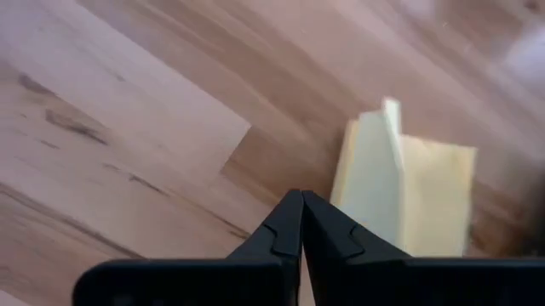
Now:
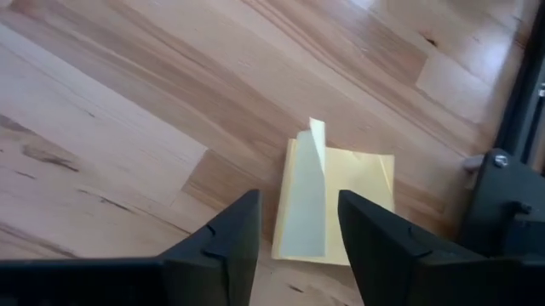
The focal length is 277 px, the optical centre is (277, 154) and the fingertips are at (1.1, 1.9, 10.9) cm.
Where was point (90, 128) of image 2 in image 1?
[120, 94]
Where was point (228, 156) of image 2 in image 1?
[274, 136]
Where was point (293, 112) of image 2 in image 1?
[355, 88]
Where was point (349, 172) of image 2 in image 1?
[418, 165]
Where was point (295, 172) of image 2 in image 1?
[352, 160]
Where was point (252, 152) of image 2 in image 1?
[302, 132]
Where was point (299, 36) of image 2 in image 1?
out of view
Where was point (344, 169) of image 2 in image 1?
[413, 160]
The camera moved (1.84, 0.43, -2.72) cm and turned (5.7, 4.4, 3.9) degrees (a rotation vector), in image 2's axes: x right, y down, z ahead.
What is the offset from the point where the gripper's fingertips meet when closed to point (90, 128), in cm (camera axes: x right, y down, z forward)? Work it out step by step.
In image 1: (120, 94)
Lens distortion: small
Corrected for the turn = (120, 94) rotated by (-5.7, -4.4, -3.9) degrees = (90, 132)
Parallax in y = 132 − 128 = 4 px, too small to triangulate
Estimated depth ≈ 16.1 cm
Right of the camera = (x − centre x) × depth ÷ focal length = (90 − 277) × 16.1 ÷ 277 = -10.9 cm
Down from the camera = (y − centre y) × depth ÷ focal length = (128 − 154) × 16.1 ÷ 277 = -1.5 cm
Offset = (right, down, depth) − fingertips = (-10.9, -1.5, 16.1) − (1.1, 1.9, 10.9) = (-12.0, -3.4, 5.2) cm
Between the fingers? no
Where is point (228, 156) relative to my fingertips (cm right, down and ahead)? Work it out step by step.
In image 1: (274, 136)
Lens distortion: small
Corrected for the turn = (274, 136) rotated by (-5.7, -4.4, -3.9) degrees = (252, 165)
Parallax in x = 252 − 228 = 24 px
Pixels from centre = 252 − 277 = -25 px
Depth = (focal length × move right − pixels from centre × move ahead) ÷ parallax = (277 × 1.84 − (-25) × (-2.72)) ÷ 24 = (509.68 − 68) ÷ 24 = 441.68 ÷ 24 = 18.4 cm
Right of the camera = (x − centre x) × depth ÷ focal length = (228 − 277) × 18.4 ÷ 277 = -3.3 cm
Down from the camera = (y − centre y) × depth ÷ focal length = (156 − 154) × 18.4 ÷ 277 = 0.1 cm
Offset = (right, down, depth) − fingertips = (-3.3, 0.1, 18.4) − (1.1, 1.9, 10.9) = (-4.4, -1.8, 7.5) cm
Between the fingers? no
